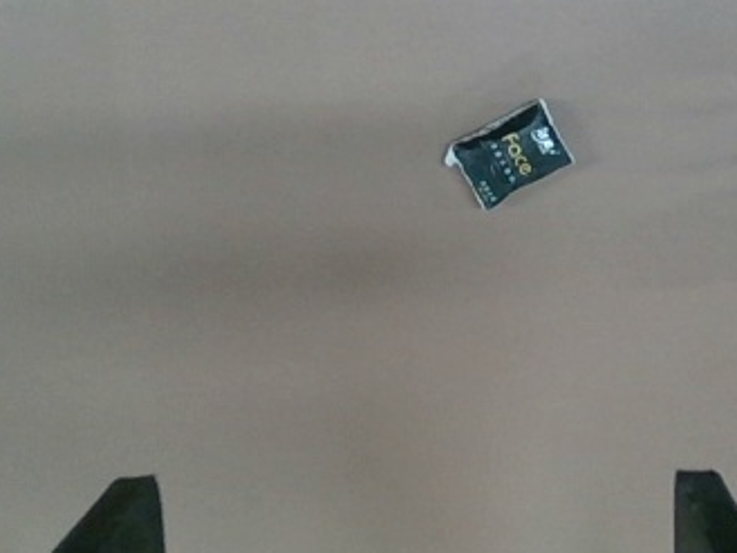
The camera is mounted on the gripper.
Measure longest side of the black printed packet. 72 mm
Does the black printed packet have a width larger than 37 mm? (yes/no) Yes
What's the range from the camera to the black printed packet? 615 mm
